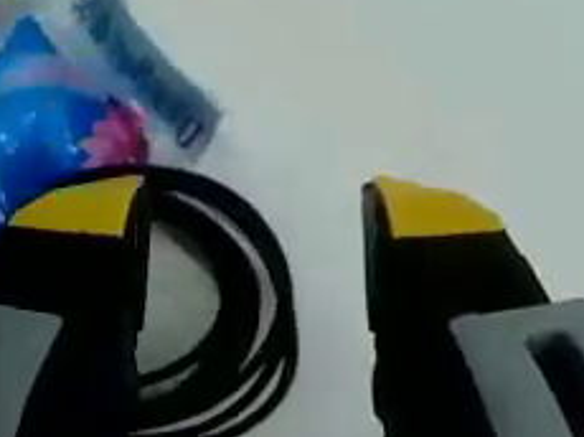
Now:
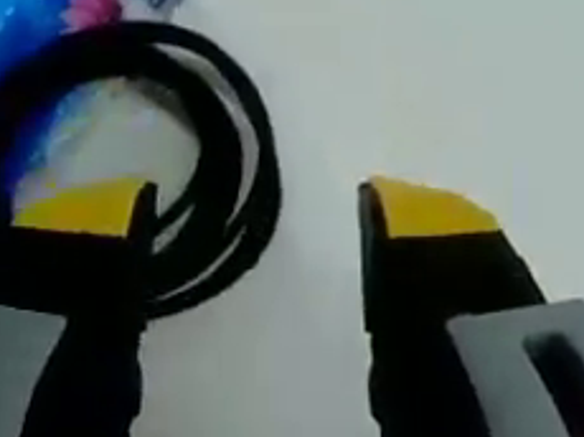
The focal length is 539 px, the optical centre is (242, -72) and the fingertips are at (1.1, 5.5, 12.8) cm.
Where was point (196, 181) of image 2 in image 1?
[213, 333]
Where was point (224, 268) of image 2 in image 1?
[238, 413]
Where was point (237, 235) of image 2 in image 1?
[253, 375]
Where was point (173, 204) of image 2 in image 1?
[183, 356]
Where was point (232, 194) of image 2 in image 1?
[249, 339]
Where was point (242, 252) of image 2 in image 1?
[259, 402]
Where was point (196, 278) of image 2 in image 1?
[205, 413]
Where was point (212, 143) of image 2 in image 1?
[231, 298]
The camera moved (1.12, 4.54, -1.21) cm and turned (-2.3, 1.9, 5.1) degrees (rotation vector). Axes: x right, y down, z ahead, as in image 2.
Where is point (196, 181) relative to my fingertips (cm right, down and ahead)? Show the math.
Same point in image 1: (213, 333)
Lens distortion: too large to triangulate
Estimated depth ≈ 15.5 cm
Right of the camera ≈ -1.4 cm
Down from the camera ≈ 7.9 cm
From the fingertips = (right, down, depth) − fingertips = (-1.4, 7.9, 15.5) − (1.1, 5.5, 12.8) = (-2.5, 2.4, 2.7) cm
Between the fingers? no
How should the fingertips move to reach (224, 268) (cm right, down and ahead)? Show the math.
Same point in image 1: (238, 413)
Lens distortion: too large to triangulate
Estimated depth ≈ 14.0 cm
Right of the camera ≈ -0.5 cm
Down from the camera ≈ 10.3 cm
From the fingertips = (right, down, depth) − fingertips = (-0.5, 10.3, 14.0) − (1.1, 5.5, 12.8) = (-1.6, 4.8, 1.2) cm
Between the fingers? no
